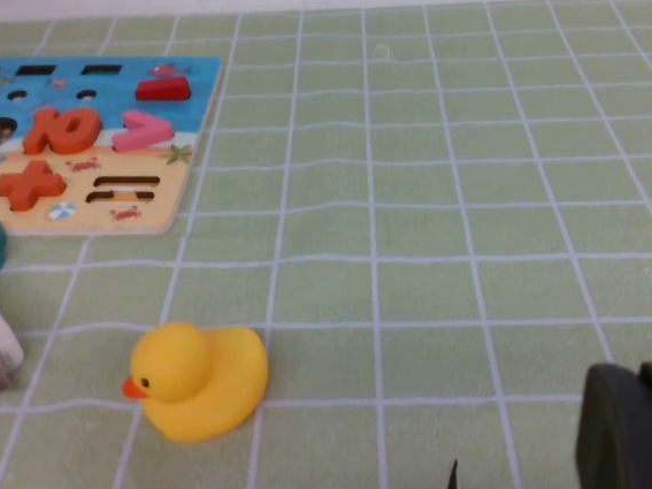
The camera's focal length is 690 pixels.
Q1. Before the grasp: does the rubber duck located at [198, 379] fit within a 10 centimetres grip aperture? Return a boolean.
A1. true

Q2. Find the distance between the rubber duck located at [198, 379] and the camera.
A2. It's about 11.0 inches away.

